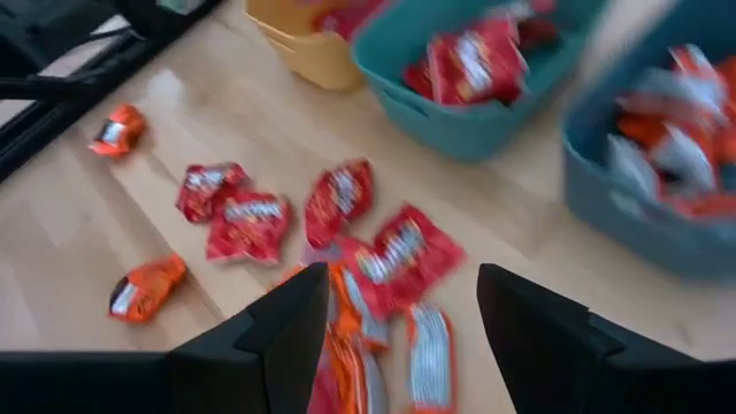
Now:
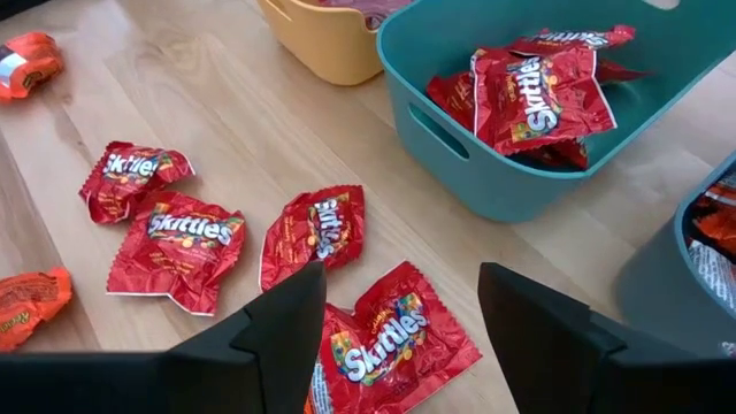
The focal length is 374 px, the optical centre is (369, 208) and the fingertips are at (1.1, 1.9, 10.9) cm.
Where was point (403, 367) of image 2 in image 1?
[411, 271]
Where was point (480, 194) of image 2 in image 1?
[448, 143]
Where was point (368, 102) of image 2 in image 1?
[364, 97]
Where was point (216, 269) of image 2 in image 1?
[275, 233]
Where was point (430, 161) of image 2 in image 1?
[411, 128]
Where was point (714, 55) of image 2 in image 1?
out of view
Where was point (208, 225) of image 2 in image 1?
[264, 207]
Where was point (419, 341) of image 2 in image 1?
[421, 253]
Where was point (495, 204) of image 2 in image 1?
[461, 149]
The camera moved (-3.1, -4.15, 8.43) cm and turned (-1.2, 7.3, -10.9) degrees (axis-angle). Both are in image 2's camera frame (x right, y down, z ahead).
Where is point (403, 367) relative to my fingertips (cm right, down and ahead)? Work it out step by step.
Same point in image 1: (411, 271)
Lens distortion: small
Without the rotation = (411, 271) rotated by (1.2, -7.3, 10.9) degrees = (352, 265)
Shift in y = 265 - 367 = -102 px
Pixels from centre = 265 - 208 = 57 px
Depth = (focal length · move down - pixels from centre · move ahead) / shift = (374 · (-4.15) - 57 · 8.43) / (-102) = (-1552.1 - 480.51) / (-102) = -2032.61 / (-102) = 19.9 cm
Right of the camera = (x - centre x) · depth / focal length = (403 - 369) · 19.9 / 374 = 1.8 cm
Down from the camera = (y - centre y) · depth / focal length = (367 - 208) · 19.9 / 374 = 8.5 cm
Offset = (right, down, depth) - fingertips = (1.8, 8.5, 19.9) - (1.1, 1.9, 10.9) = (0.7, 6.6, 9.0) cm
Between the fingers? no
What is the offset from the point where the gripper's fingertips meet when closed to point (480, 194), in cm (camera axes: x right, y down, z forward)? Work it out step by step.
Same point in image 1: (448, 143)
Lens distortion: small
Without the rotation = (448, 143) rotated by (1.2, -7.3, 10.9) degrees = (411, 148)
Shift in x = 411 - 480 = -69 px
Pixels from centre = 411 - 369 = 42 px
Depth = (focal length · move right - pixels from centre · move ahead) / shift = (374 · (-3.1) - 42 · 8.43) / (-69) = (-1159.4 - 354.06) / (-69) = -1513.46 / (-69) = 21.9 cm
Right of the camera = (x - centre x) · depth / focal length = (480 - 369) · 21.9 / 374 = 6.5 cm
Down from the camera = (y - centre y) · depth / focal length = (194 - 208) · 21.9 / 374 = -0.8 cm
Offset = (right, down, depth) - fingertips = (6.5, -0.8, 21.9) - (1.1, 1.9, 10.9) = (5.4, -2.7, 11.0) cm
Between the fingers? no
